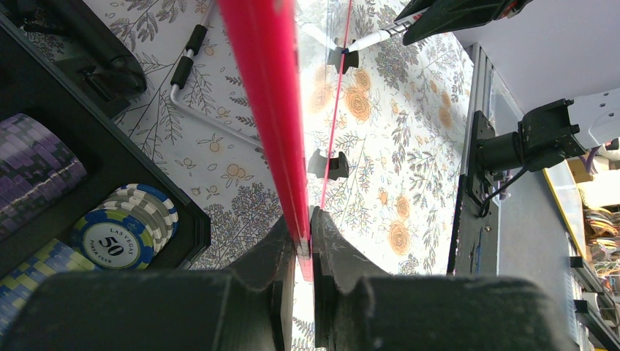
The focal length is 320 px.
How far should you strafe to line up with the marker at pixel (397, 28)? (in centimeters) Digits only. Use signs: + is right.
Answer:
7.4
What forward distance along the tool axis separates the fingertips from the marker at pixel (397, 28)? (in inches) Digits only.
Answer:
7.3
